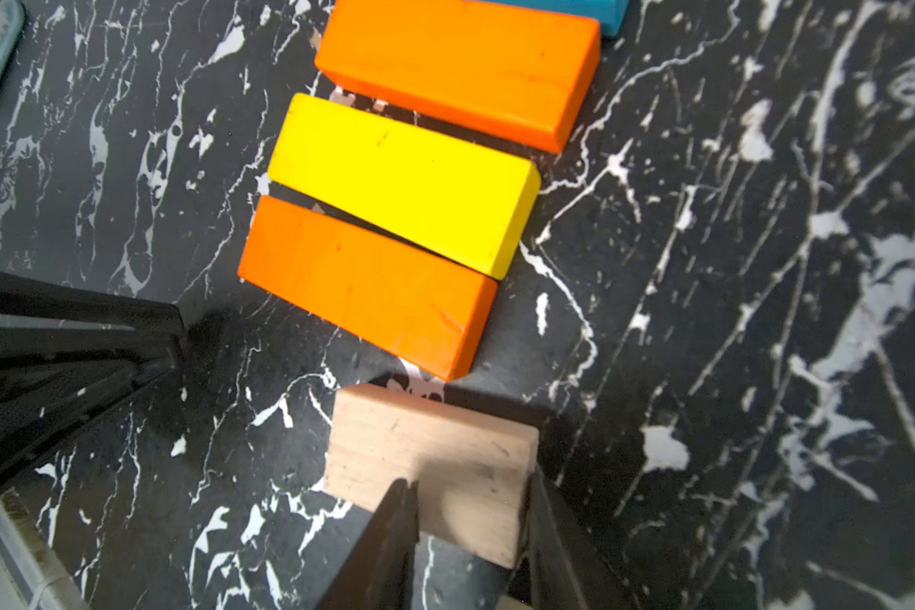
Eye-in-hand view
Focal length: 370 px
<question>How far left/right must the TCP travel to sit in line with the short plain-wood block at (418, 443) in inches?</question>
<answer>left 0.6</answer>
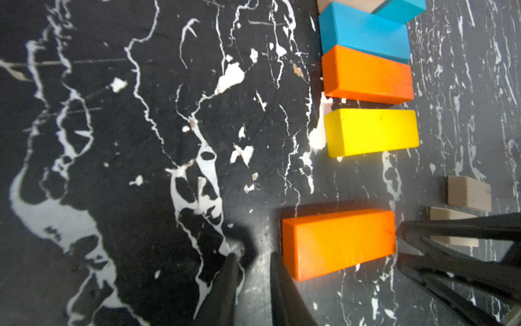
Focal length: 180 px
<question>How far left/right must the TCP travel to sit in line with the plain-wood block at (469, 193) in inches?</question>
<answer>right 8.4</answer>
